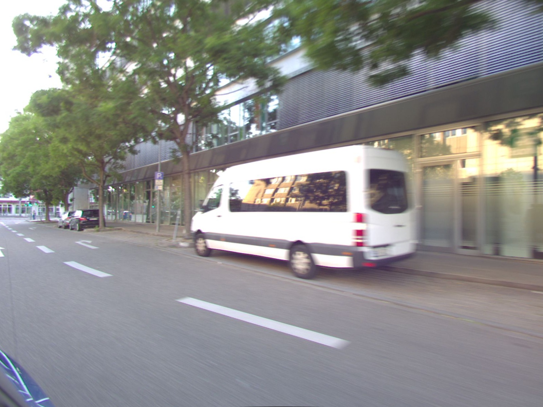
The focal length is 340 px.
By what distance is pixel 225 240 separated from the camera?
9026 millimetres

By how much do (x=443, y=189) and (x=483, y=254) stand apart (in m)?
2.04

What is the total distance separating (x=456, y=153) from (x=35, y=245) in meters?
16.8

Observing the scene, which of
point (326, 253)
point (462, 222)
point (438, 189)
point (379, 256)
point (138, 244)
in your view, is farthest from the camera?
point (138, 244)

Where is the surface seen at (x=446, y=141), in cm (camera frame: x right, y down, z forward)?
(511, -176, 970)

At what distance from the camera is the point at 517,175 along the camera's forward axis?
833 centimetres

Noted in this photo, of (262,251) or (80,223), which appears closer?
(262,251)

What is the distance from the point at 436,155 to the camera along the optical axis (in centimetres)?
997

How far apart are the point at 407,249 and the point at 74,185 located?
33.4 metres

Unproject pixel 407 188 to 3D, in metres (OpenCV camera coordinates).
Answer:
(2.64, -0.29, 6.48)

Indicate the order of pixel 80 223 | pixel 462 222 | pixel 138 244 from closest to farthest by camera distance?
pixel 462 222, pixel 138 244, pixel 80 223

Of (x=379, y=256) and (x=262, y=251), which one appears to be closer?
(x=379, y=256)

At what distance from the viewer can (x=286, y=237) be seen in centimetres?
720

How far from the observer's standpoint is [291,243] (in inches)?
279

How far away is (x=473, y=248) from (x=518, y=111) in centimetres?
372

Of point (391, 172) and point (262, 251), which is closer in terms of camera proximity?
point (391, 172)

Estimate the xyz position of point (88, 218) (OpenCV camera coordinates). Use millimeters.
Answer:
(-12892, 1017, 24387)

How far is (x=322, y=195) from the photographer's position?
8.50 metres

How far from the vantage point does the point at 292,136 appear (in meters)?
12.3

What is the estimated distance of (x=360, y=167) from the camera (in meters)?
5.90

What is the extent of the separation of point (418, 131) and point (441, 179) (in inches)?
60.2

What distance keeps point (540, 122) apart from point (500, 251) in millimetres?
3418

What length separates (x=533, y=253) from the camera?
805 cm
